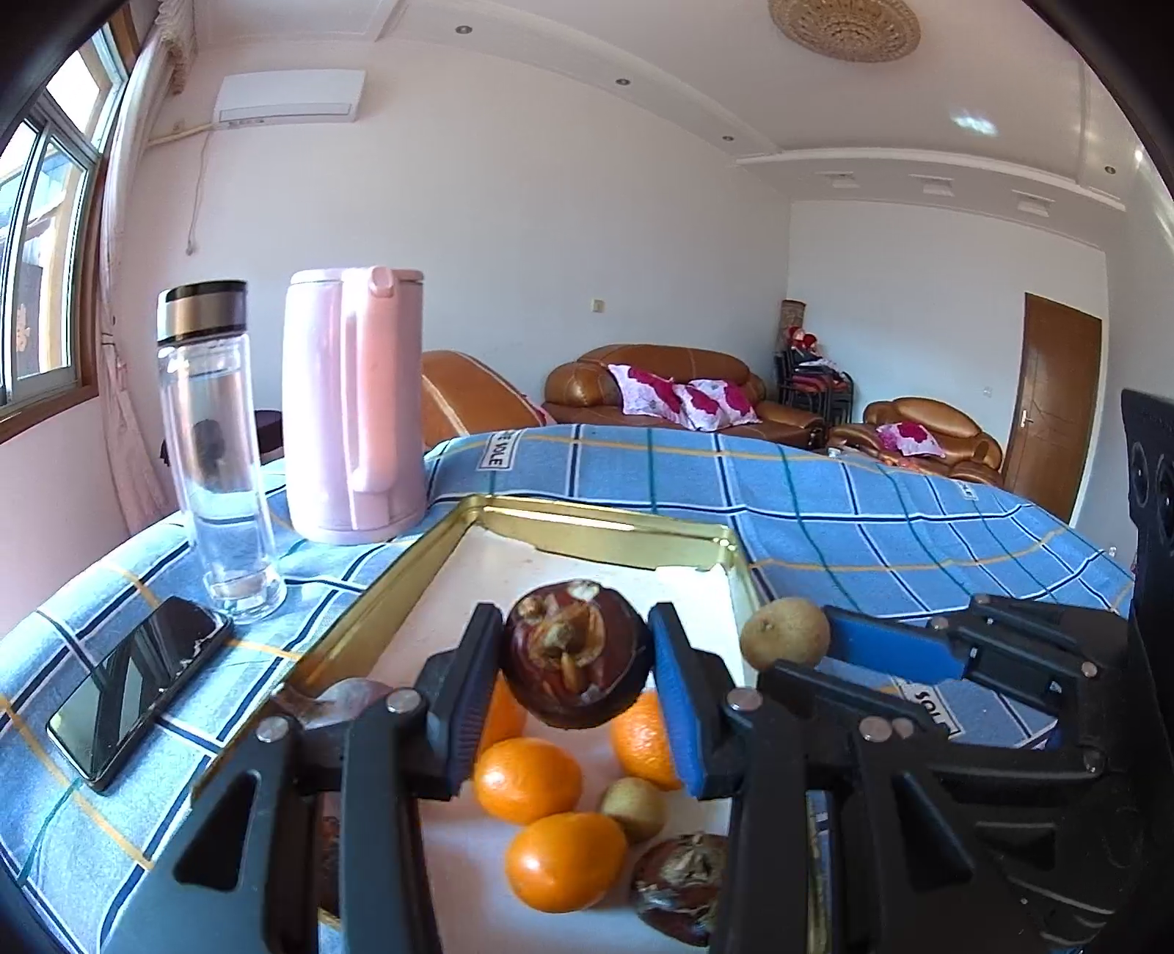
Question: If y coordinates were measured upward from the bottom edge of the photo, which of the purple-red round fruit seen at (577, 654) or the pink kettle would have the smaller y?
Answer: The purple-red round fruit

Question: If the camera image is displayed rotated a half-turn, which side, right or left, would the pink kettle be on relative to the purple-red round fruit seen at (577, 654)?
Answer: Right

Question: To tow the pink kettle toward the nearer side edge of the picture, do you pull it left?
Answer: Yes

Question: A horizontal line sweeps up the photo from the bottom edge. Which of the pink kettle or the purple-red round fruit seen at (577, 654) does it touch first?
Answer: The purple-red round fruit

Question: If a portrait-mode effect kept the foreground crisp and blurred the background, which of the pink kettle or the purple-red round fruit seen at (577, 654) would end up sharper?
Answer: The purple-red round fruit

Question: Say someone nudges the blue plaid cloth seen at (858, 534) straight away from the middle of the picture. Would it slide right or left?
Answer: Right

